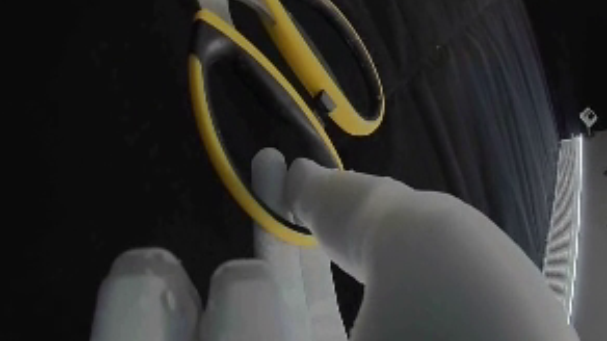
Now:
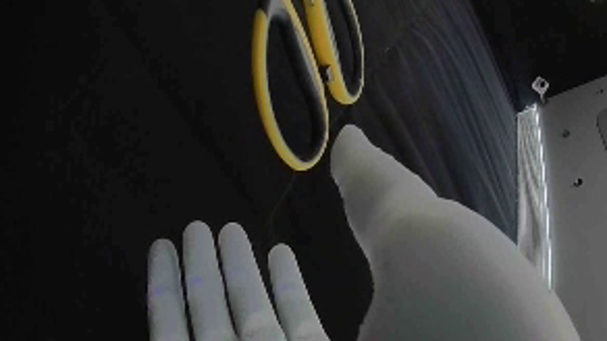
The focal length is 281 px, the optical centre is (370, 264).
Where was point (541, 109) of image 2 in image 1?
[586, 141]
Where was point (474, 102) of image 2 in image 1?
[520, 120]
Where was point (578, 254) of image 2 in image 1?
[602, 299]
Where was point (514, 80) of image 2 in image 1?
[562, 105]
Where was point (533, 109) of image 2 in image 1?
[577, 139]
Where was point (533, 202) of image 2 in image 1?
[564, 235]
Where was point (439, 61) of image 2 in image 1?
[490, 70]
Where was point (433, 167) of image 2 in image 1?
[469, 177]
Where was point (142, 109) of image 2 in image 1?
[181, 63]
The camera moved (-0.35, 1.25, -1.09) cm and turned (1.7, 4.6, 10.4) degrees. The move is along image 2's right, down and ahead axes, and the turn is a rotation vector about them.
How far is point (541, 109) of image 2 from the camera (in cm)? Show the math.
In image 1: (586, 141)
Lens distortion: too large to triangulate
Depth by eye ≈ 226.9 cm
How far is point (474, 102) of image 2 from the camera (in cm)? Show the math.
In image 1: (520, 120)
Lens distortion: too large to triangulate
Depth by eye ≈ 143.6 cm
